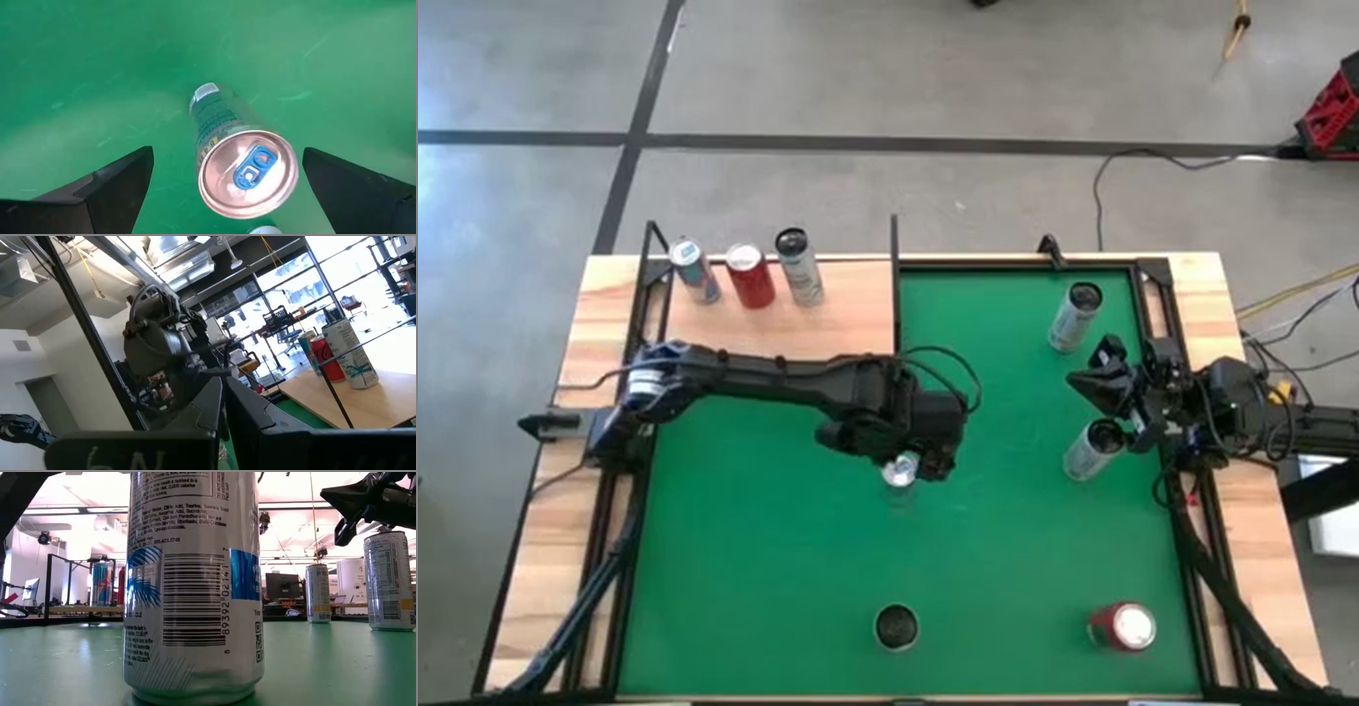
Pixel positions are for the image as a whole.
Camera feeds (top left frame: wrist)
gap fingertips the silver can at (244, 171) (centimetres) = 1.1
